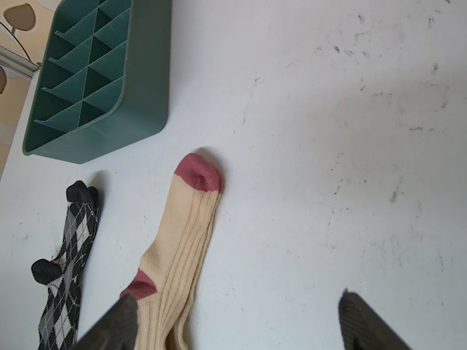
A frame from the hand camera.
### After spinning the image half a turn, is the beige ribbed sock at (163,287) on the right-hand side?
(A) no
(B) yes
B

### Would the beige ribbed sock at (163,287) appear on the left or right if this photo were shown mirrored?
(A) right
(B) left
A

